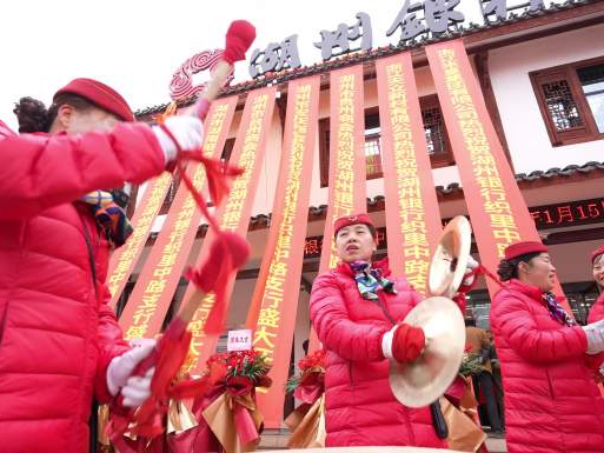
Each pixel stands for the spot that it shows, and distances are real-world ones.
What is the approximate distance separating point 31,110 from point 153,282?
4123 mm

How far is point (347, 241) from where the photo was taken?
7.64 feet

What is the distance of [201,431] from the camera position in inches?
133

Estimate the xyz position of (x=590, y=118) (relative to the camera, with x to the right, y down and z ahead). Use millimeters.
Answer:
(4375, -1647, 6259)

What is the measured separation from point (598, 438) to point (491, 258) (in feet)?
7.06

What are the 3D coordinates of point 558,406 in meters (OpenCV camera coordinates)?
(1.25, 0.88, 2.01)

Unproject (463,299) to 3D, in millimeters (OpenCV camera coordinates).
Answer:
(912, 413, 2316)

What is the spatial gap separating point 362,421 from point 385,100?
5.24 m

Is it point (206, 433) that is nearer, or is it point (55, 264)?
point (55, 264)

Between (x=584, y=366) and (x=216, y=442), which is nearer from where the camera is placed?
(x=584, y=366)

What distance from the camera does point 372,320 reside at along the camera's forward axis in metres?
1.96

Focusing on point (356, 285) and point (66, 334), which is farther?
point (356, 285)

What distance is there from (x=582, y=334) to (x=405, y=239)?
8.13 ft

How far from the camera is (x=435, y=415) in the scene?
1.88 m

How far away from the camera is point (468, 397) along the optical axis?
3.18m

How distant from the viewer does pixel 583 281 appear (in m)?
6.55

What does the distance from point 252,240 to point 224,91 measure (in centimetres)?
334

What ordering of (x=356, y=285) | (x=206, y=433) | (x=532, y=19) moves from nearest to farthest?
(x=356, y=285), (x=206, y=433), (x=532, y=19)

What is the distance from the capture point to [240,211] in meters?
5.52

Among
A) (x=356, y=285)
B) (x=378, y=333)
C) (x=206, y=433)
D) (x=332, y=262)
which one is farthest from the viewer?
(x=332, y=262)

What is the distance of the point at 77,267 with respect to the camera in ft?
3.54

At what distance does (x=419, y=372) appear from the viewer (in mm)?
1507

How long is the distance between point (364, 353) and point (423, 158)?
13.2 feet
